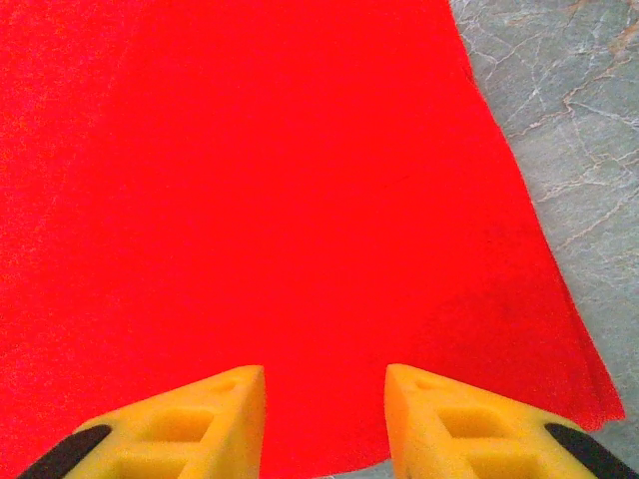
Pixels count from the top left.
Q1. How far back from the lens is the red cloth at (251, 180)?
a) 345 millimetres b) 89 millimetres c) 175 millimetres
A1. c

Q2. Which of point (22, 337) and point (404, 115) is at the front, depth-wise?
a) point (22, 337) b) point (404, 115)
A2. b

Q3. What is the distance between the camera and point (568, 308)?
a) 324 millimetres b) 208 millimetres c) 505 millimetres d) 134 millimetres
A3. d

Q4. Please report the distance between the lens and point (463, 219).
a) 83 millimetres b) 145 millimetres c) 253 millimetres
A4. b

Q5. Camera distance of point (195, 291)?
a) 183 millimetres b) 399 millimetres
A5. a

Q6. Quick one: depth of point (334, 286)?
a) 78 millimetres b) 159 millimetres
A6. b

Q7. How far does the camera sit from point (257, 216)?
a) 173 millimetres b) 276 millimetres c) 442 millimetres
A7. a

